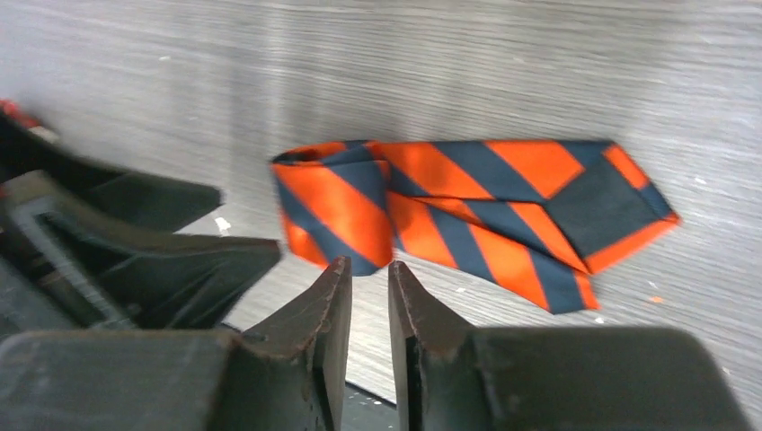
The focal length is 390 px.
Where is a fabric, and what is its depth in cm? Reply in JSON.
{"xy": [527, 213], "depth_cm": 20.5}
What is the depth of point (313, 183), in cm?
18.6
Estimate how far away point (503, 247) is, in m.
0.212
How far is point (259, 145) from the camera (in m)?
0.268
